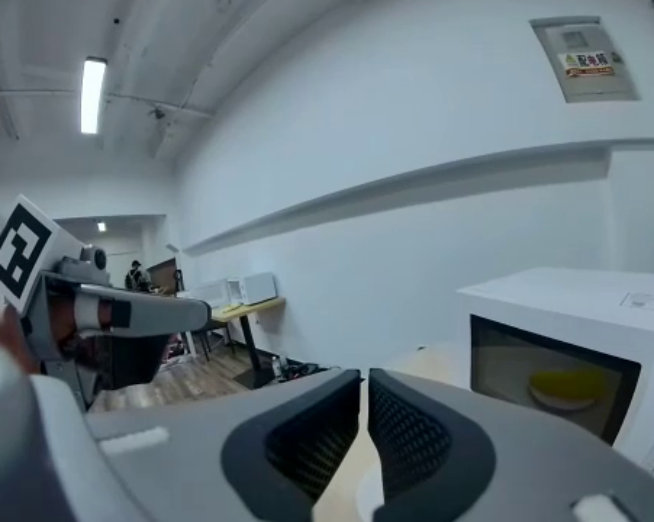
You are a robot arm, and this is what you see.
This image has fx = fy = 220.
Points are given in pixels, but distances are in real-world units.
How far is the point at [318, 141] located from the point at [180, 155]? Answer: 10.7 ft
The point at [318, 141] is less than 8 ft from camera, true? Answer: yes
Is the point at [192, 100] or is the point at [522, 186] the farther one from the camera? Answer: the point at [192, 100]
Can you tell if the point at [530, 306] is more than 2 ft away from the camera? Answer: no
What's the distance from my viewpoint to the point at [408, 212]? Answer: 3.9 ft
